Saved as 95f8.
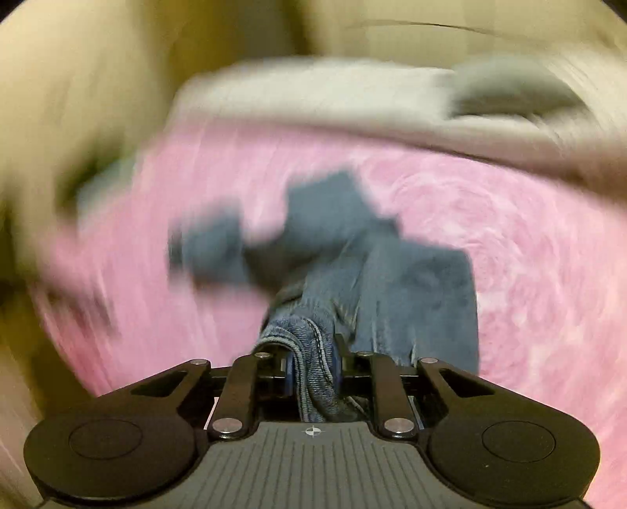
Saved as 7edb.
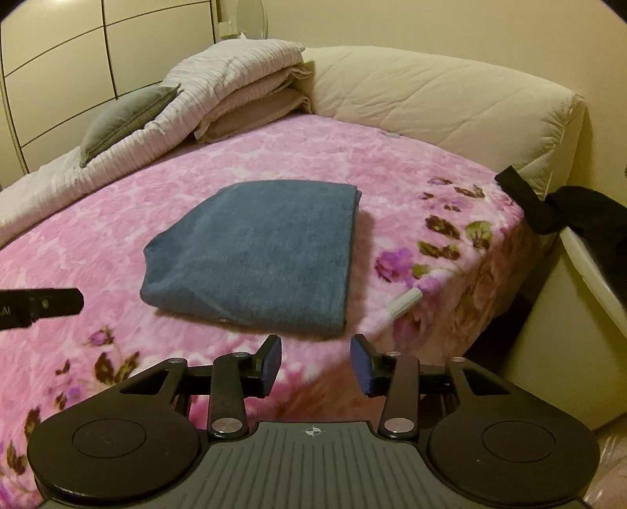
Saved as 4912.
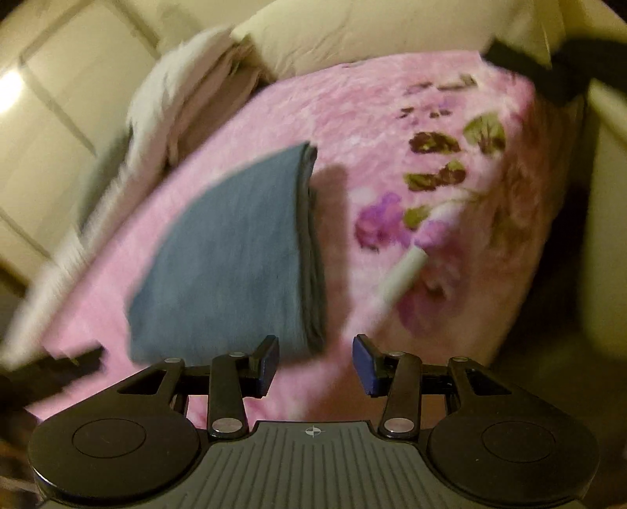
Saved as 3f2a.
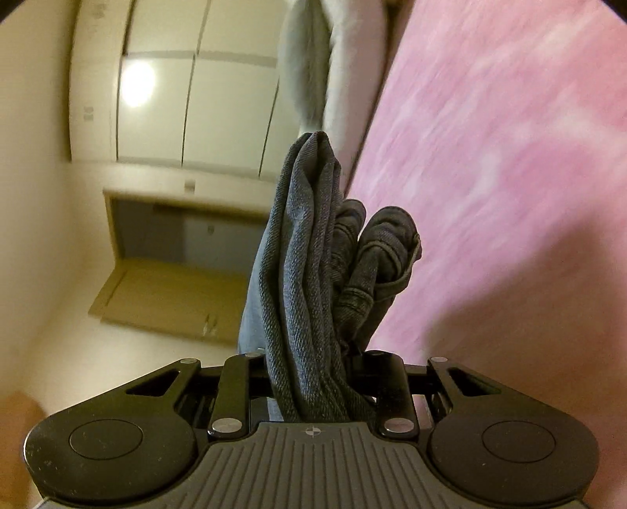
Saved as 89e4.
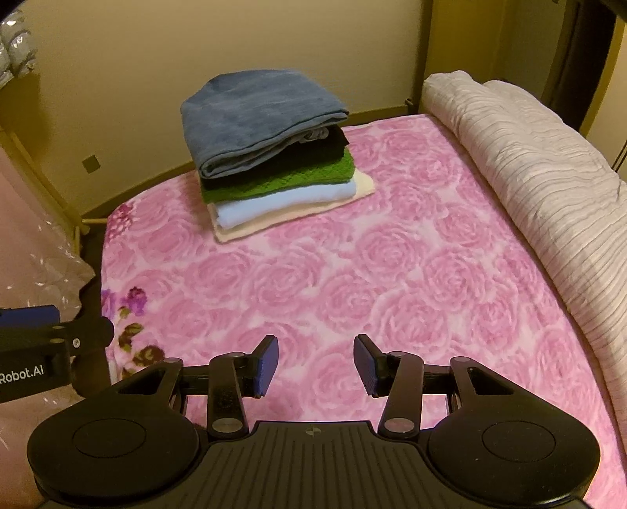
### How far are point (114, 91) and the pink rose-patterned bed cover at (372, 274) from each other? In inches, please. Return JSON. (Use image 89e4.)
{"answer_in": 58}

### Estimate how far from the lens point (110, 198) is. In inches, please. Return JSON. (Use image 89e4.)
{"answer_in": 57}

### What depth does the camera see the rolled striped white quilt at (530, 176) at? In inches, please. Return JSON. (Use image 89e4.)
{"answer_in": 20}

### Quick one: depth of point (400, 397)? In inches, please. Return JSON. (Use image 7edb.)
{"answer_in": 3}

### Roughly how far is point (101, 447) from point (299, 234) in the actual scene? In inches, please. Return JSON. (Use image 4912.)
{"answer_in": 9}

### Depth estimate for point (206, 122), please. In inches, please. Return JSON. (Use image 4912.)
{"answer_in": 32}

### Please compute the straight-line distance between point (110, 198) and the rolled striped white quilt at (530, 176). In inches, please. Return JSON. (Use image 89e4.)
{"answer_in": 78}

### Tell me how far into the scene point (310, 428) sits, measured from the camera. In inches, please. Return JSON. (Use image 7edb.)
{"answer_in": 2}

